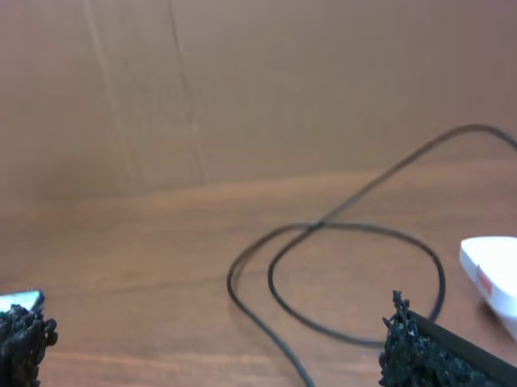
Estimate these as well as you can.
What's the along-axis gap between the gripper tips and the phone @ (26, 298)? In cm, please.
26.0
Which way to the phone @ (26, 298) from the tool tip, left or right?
left
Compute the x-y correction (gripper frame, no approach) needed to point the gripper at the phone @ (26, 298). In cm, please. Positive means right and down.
(-22.9, 21.5)
